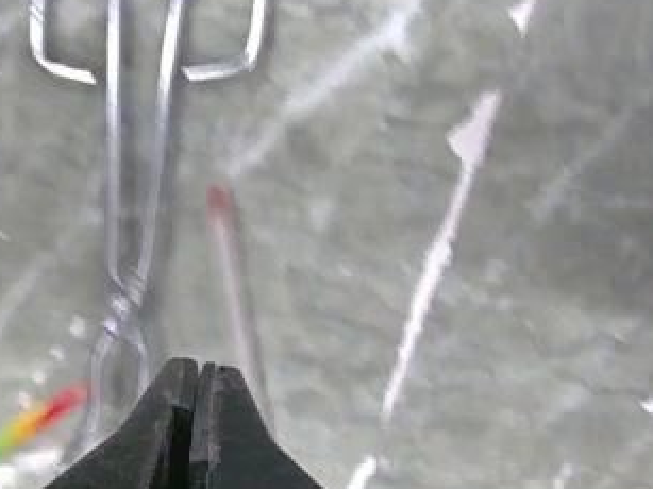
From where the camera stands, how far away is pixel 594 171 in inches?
10.62

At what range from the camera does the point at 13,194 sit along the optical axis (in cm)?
29.4

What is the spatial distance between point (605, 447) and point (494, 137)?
9.4cm

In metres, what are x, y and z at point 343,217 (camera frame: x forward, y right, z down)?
(0.279, 0.004, -0.008)

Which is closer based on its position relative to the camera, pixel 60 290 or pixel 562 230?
pixel 562 230

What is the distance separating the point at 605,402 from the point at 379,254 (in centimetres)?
7.7

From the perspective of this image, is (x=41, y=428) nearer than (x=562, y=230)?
No

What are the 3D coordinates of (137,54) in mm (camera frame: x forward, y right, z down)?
(289, -60, -60)

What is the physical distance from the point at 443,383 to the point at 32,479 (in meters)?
0.14

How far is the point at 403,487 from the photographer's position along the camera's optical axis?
0.28 metres

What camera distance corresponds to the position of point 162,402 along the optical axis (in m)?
0.12

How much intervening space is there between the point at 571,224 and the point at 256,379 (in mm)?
103

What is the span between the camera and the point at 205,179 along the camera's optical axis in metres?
0.28

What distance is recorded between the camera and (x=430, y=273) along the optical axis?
0.28 metres

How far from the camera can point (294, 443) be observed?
28.1 centimetres

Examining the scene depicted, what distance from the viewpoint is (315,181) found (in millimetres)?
281

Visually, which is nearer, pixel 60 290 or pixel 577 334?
pixel 577 334
